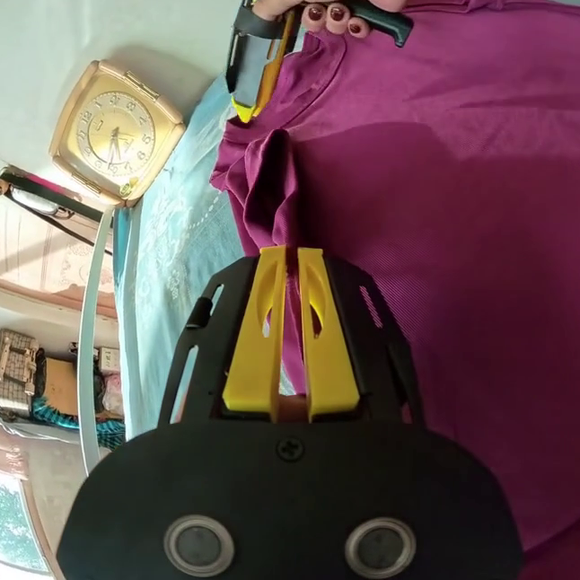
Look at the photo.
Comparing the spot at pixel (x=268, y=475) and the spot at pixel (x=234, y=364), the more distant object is the spot at pixel (x=234, y=364).
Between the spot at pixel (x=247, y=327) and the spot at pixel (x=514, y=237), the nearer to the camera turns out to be the spot at pixel (x=247, y=327).
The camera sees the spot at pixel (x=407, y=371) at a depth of 7.2cm.
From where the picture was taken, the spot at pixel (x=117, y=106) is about 51.6cm away.
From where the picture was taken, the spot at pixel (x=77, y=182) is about 62.8cm away.
